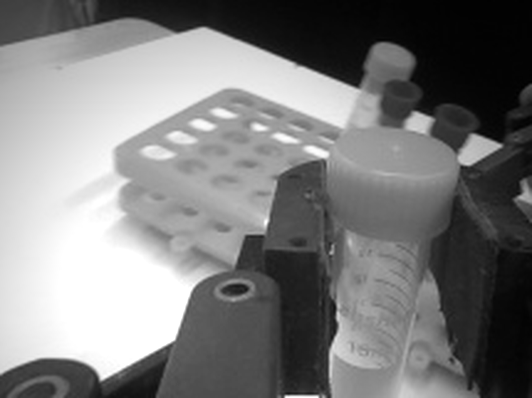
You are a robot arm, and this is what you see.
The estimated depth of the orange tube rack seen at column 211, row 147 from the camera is 316 mm.
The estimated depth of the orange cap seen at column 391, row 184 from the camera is 91 mm.
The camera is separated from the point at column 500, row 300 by 77 mm.
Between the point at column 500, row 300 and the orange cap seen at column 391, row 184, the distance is 26 mm.
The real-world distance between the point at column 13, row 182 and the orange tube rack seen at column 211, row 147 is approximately 125 mm.
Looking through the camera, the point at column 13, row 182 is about 342 mm away.
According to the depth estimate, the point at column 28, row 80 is 451 mm from the camera.
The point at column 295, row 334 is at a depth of 82 mm.
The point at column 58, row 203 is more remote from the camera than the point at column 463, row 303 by 244 mm.
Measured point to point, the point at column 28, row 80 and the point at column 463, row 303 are 440 mm apart.
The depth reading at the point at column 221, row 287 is 76 mm.
